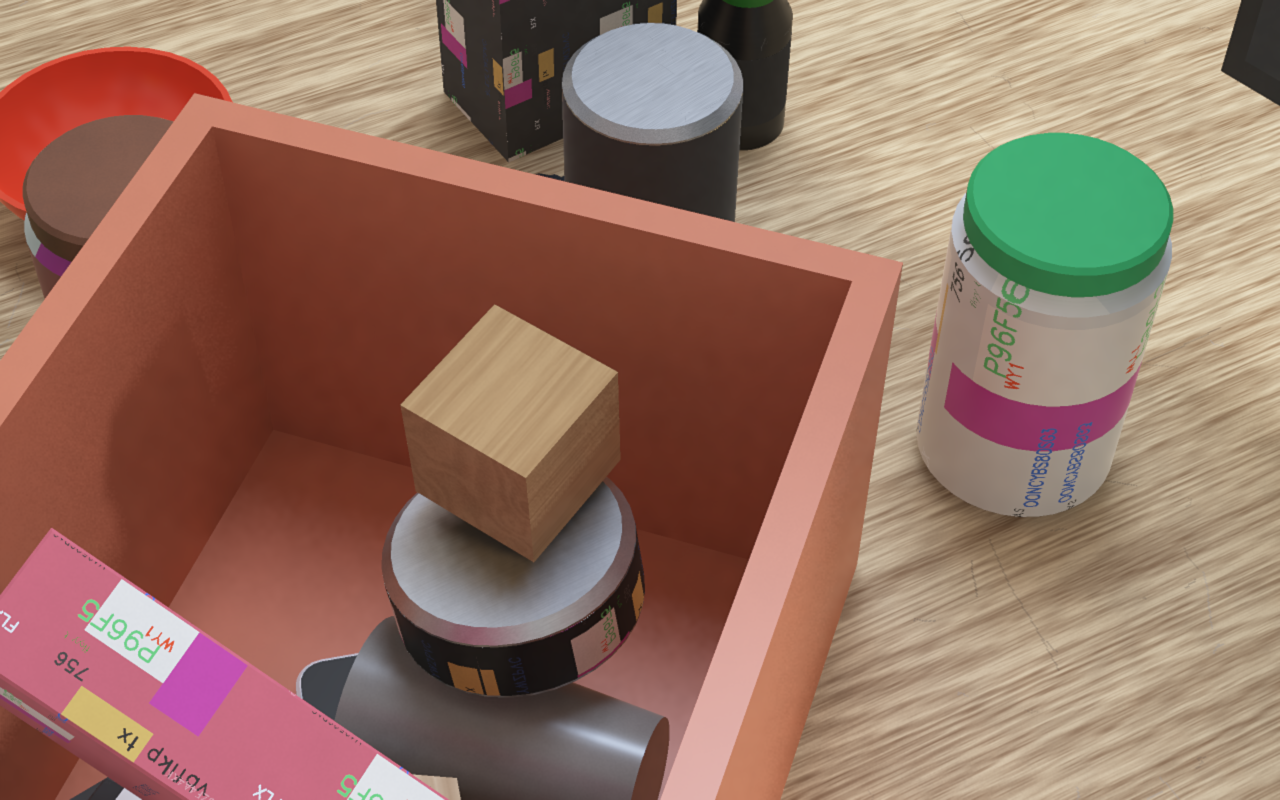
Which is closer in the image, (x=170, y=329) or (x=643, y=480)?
(x=170, y=329)

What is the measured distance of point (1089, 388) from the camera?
0.75 metres

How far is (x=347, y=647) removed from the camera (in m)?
0.77

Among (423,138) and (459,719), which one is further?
(423,138)

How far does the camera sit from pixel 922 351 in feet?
2.87

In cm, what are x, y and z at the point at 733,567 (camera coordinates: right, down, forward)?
(3.7, 6.6, 79.6)

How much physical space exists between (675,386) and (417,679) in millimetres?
145

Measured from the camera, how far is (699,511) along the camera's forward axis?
0.79 meters

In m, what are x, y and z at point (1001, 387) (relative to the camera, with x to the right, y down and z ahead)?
(0.135, -0.005, 0.757)

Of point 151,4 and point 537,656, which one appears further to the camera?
point 151,4

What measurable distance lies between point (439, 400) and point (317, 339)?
0.16m

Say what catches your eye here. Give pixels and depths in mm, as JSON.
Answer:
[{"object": "jar", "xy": [1042, 322], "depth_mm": 725}, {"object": "can", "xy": [513, 600], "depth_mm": 646}]

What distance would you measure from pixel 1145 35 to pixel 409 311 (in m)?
0.45

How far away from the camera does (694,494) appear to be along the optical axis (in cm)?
77.9

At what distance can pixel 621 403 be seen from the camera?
2.468ft

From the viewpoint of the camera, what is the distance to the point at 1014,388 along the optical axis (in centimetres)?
75.5

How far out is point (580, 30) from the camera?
91.9 cm

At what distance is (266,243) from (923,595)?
0.938 ft
